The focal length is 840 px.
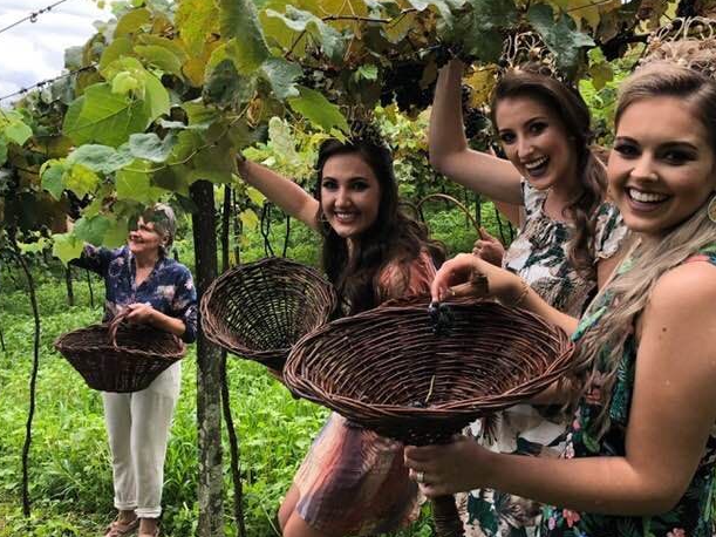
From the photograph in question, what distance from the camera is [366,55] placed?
219cm

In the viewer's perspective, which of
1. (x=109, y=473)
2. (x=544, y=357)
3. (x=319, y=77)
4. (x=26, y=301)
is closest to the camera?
(x=544, y=357)

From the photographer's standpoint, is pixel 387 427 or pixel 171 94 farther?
pixel 171 94

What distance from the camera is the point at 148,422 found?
13.2ft

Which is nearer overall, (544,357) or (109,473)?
(544,357)

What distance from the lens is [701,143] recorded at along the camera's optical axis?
1286 mm

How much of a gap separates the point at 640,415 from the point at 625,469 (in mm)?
87

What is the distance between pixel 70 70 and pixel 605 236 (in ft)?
7.92

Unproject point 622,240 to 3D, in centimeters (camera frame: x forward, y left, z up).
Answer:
(184, -58, 6)

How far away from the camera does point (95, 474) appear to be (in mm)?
4912

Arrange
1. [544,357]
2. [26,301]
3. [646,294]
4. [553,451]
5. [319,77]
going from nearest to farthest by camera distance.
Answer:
1. [646,294]
2. [544,357]
3. [553,451]
4. [319,77]
5. [26,301]

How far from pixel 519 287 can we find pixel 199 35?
853 mm

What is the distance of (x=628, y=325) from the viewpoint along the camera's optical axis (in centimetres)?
128

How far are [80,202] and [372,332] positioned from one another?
2.75 m

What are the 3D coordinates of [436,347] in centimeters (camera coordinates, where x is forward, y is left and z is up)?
(187, -18, -18)

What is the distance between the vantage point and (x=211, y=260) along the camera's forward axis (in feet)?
11.0

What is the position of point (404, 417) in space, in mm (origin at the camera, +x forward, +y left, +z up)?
(1294, -73, -232)

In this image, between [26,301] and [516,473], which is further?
[26,301]

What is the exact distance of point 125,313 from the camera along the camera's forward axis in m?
3.63

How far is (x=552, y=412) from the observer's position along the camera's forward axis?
1.98 m

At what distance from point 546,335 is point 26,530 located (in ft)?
11.9

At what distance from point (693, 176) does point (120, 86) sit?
1004 millimetres

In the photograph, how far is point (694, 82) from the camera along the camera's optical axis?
1.30 metres
